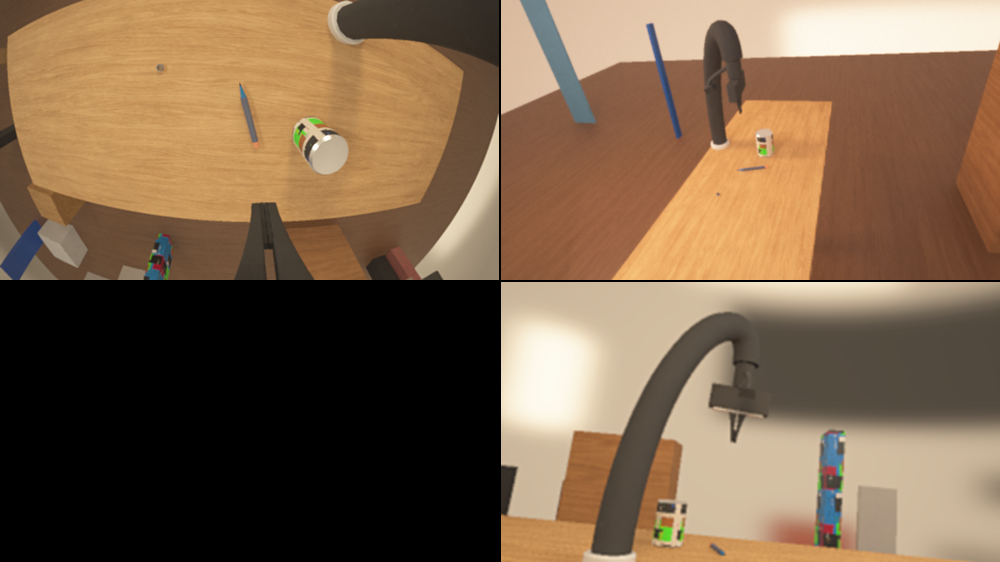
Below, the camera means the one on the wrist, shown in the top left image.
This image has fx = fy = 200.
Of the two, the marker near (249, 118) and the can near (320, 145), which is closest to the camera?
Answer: can
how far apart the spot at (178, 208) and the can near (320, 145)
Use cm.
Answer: 36.9
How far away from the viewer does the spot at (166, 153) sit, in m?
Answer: 0.392
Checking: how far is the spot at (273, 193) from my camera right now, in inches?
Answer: 17.8
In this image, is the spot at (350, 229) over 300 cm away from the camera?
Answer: no
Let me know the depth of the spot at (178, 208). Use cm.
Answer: 45.2
